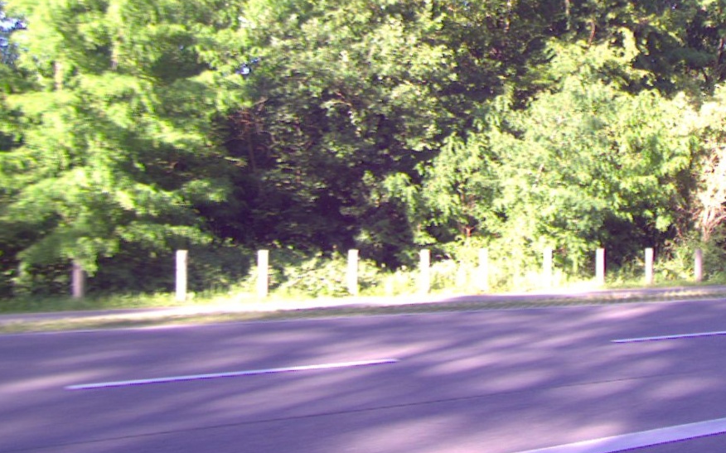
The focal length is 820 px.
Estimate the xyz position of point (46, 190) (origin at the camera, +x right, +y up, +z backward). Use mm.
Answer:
(-5094, 560, -13491)

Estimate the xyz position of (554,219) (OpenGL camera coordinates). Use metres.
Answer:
(4.75, 0.18, -20.02)

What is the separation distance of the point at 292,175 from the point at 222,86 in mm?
5561

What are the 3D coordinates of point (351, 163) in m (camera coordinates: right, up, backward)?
(-0.27, 1.52, -20.53)

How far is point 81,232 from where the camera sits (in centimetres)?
1373

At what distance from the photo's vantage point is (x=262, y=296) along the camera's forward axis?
1423 centimetres

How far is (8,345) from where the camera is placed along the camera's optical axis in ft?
27.6

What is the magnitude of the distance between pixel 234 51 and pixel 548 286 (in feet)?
34.1

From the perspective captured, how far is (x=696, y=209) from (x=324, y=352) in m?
18.6

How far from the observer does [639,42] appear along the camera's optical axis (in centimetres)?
2372

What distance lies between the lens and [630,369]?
23.6 ft

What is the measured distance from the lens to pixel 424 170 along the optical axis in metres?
21.7

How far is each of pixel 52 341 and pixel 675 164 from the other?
1977 centimetres

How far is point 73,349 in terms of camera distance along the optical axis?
26.8 feet

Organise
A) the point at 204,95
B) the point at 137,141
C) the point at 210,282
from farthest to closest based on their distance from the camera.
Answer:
1. the point at 204,95
2. the point at 210,282
3. the point at 137,141

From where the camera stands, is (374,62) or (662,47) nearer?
(374,62)

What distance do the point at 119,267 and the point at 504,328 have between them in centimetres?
800

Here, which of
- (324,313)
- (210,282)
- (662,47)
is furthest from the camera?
(662,47)

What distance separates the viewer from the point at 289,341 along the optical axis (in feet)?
28.2

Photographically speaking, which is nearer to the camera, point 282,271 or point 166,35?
point 282,271

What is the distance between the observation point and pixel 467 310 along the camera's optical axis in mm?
11210

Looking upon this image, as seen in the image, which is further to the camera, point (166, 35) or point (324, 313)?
point (166, 35)

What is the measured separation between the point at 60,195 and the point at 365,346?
8.41 metres
